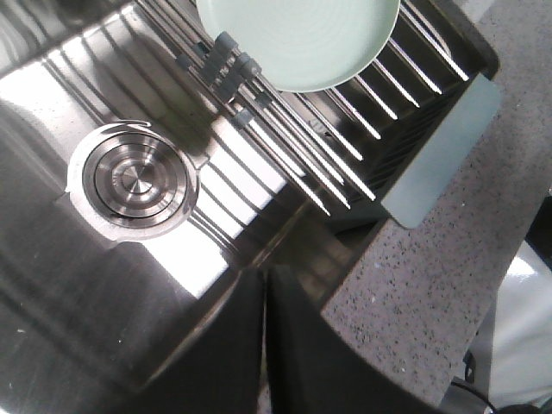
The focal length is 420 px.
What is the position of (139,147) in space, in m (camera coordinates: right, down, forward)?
(-0.131, -0.043, 0.450)

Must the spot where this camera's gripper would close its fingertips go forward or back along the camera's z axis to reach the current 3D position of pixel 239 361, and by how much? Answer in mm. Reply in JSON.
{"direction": "back", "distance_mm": 49}

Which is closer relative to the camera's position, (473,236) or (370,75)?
(473,236)

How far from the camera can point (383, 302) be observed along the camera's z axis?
0.297 metres

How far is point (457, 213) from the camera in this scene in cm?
34.1

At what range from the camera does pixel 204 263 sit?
452 mm

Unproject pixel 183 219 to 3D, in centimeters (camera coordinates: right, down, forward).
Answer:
(-8.5, 3.3, 45.3)

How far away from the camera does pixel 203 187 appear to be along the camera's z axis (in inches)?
18.62

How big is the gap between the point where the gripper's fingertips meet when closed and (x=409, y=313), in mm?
216

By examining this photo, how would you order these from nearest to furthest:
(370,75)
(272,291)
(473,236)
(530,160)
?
(272,291) < (473,236) < (530,160) < (370,75)

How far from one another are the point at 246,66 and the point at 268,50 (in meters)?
0.078

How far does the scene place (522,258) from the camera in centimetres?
48.0

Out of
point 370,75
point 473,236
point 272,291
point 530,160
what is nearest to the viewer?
point 272,291

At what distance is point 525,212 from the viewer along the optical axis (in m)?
0.371

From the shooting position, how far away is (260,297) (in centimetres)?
9.7

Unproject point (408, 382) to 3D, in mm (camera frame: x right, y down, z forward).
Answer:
(98, 130, 288)

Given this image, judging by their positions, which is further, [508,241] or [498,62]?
[498,62]

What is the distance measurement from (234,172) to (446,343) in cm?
28.1

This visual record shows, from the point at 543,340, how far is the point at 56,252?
0.549 meters

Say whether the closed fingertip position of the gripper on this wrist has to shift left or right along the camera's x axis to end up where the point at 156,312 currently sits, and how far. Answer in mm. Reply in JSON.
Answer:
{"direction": "left", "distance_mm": 104}

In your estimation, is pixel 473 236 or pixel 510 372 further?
pixel 510 372

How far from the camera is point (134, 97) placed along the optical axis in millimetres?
466

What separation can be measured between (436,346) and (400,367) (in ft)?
0.113

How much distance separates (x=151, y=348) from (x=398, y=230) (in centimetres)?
25.6

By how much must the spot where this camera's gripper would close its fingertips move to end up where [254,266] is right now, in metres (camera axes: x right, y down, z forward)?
(-0.010, 0.054, 0.344)

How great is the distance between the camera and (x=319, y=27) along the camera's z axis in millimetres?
399

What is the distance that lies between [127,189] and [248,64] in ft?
0.636
